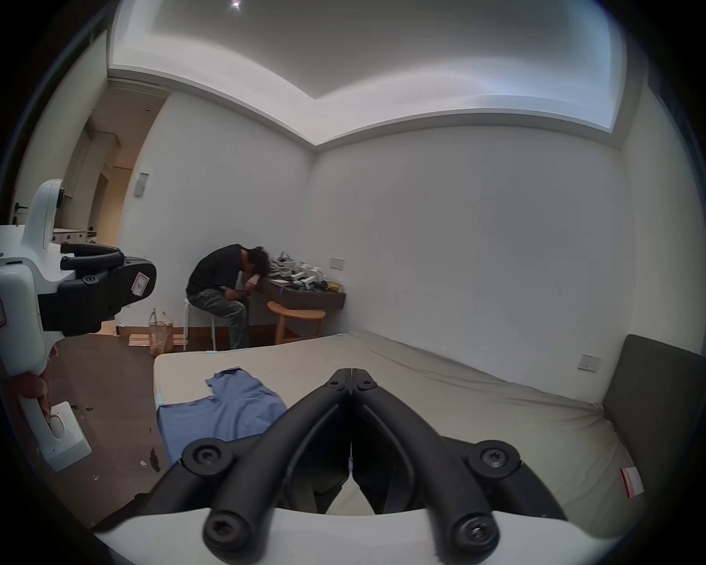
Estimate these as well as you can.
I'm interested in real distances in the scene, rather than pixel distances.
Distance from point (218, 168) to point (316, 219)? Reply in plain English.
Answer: Point (218, 168) lies at a distance from point (316, 219) of about 119 centimetres.
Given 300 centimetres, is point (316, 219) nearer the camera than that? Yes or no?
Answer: Yes.
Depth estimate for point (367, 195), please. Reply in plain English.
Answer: The estimated depth of point (367, 195) from the camera is 181 centimetres.
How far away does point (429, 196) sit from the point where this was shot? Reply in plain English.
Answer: Looking through the camera, point (429, 196) is about 145 centimetres away.
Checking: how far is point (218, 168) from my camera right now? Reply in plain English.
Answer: Judging by eye, point (218, 168) is 155 centimetres from the camera.
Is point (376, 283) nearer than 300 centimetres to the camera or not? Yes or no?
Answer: Yes.
